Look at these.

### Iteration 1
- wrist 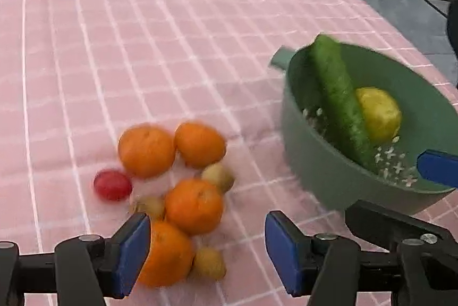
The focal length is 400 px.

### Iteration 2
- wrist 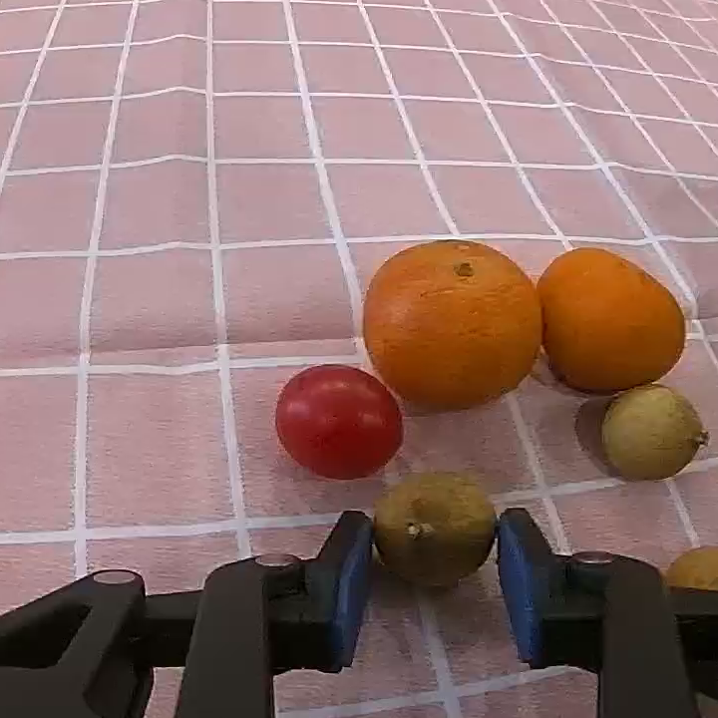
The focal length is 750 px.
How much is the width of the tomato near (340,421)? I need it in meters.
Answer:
0.03 m
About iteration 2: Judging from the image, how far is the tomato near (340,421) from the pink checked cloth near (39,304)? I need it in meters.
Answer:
0.10 m
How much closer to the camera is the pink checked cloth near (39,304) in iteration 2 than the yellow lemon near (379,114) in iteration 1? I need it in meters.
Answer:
0.16 m
